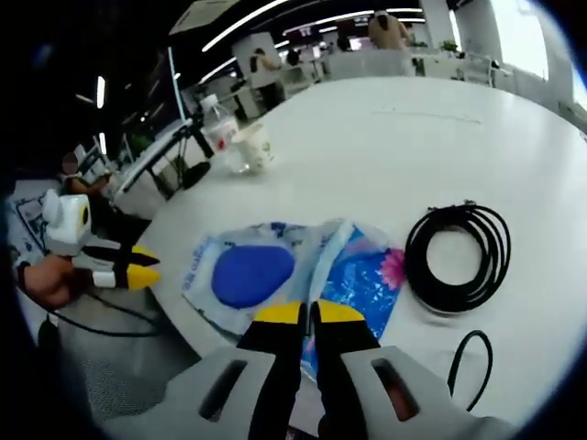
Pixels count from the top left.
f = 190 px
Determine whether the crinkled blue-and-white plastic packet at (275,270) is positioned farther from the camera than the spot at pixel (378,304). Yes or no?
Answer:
Yes
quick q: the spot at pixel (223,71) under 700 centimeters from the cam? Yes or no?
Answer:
Yes
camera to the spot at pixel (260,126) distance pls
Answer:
33.0 centimeters
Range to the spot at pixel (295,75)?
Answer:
230.7 centimeters
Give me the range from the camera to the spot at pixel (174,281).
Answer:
23.6 centimeters
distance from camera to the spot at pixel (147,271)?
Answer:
17.8 centimeters
